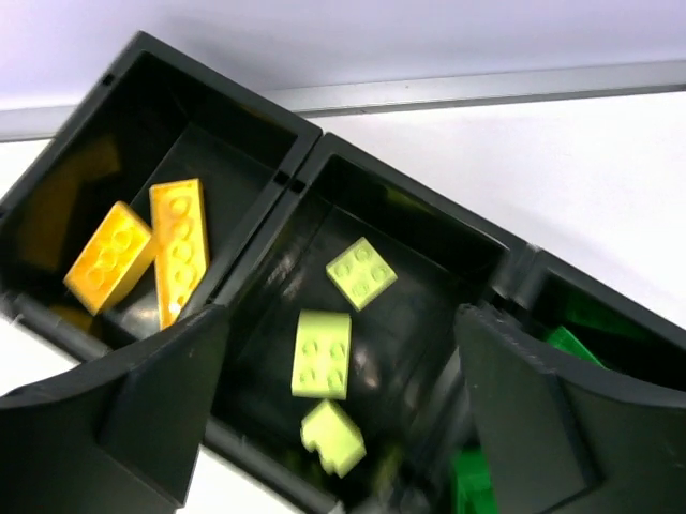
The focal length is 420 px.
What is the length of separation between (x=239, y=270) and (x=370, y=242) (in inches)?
4.20

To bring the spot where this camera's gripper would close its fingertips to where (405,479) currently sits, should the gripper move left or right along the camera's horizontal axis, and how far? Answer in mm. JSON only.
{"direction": "right", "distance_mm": 29}

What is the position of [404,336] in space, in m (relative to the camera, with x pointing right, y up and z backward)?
(0.042, -0.052, -0.270)

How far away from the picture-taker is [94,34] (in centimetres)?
25.9

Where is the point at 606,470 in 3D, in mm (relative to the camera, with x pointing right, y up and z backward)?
(41, -33, -64)

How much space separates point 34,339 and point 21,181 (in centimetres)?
11.2

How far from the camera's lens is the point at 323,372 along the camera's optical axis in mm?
245

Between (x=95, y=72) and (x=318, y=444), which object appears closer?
(x=318, y=444)

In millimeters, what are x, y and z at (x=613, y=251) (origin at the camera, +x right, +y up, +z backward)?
(190, 3, -290)

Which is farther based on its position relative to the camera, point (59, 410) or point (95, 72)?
point (95, 72)

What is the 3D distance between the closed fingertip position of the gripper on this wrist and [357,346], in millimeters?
126

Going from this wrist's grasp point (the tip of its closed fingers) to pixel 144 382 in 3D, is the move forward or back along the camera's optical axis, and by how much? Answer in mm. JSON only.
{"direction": "back", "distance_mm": 58}

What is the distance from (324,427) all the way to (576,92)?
30.7 centimetres

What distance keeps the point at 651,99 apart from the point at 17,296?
0.450 m

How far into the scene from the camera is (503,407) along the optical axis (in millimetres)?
105

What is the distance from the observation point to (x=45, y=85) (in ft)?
0.978

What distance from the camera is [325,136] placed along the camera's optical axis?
219 millimetres

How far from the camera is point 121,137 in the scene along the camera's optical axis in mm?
251

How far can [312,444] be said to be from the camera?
9.05 inches

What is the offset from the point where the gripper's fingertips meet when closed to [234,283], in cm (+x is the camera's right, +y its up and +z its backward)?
(-5.0, 0.7, -5.3)

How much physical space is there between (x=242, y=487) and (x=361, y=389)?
0.092 metres

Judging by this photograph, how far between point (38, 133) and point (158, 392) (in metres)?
0.301

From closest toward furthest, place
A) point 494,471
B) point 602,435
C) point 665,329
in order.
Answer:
point 602,435 < point 494,471 < point 665,329

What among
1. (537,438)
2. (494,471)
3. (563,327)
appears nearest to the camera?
(537,438)

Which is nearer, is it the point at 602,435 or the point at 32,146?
the point at 602,435

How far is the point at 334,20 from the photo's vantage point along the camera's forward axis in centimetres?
26.8

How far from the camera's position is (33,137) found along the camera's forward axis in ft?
1.001
